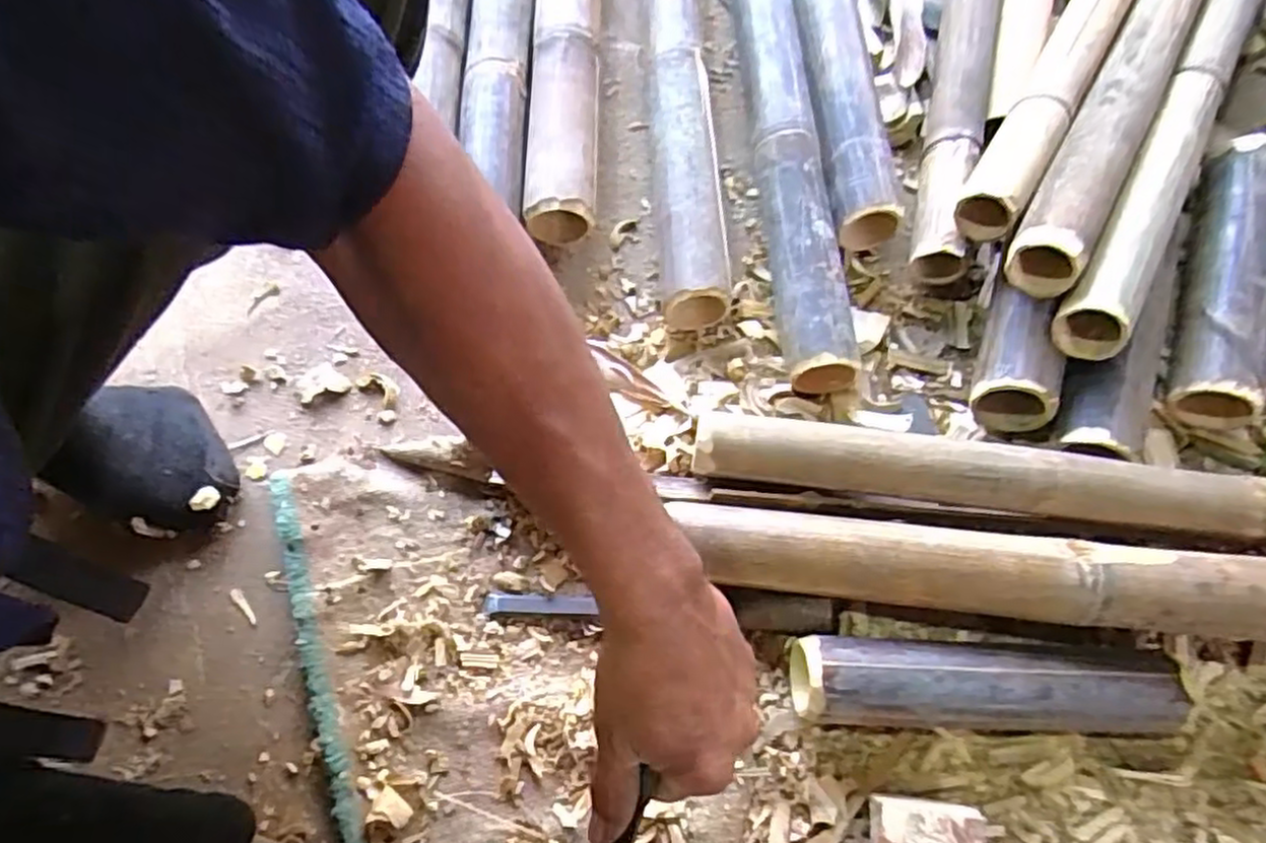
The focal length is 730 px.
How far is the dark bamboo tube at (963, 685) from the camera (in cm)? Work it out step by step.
Edges: (790, 680), (1186, 693)
True span ~ 26.9 cm
Span in the image = sqrt((1186 - 790)**2 + (693 - 680)**2) = 396 px
Depth = focal length * true span / span in the image = 730 * 26.9 / 396 = 49.6 cm
